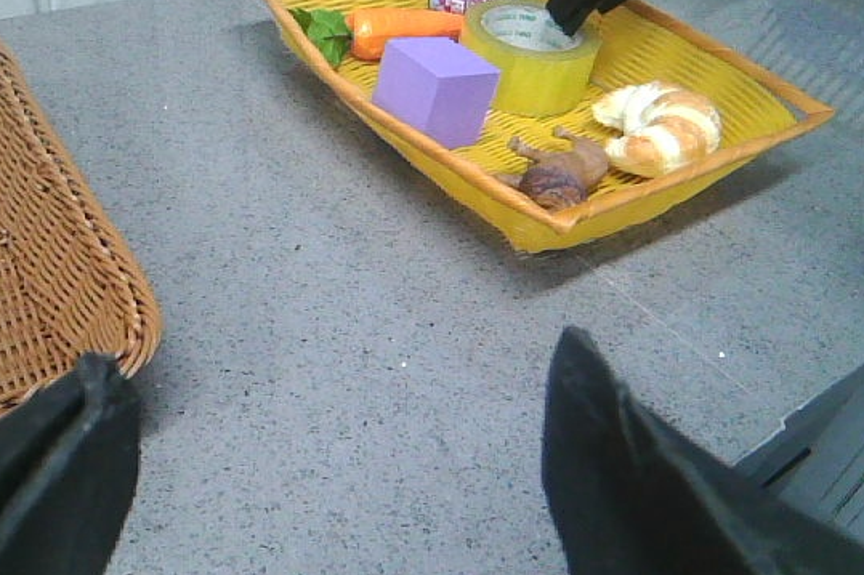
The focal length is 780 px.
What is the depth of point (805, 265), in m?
0.52
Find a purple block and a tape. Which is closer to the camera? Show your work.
Purple block: at (435, 84), depth ≈ 52.0 cm
Tape: at (545, 64), depth ≈ 59.6 cm
Compare the depths: 52.0 < 59.6
Closer: purple block
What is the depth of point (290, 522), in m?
0.34
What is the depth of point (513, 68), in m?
0.60
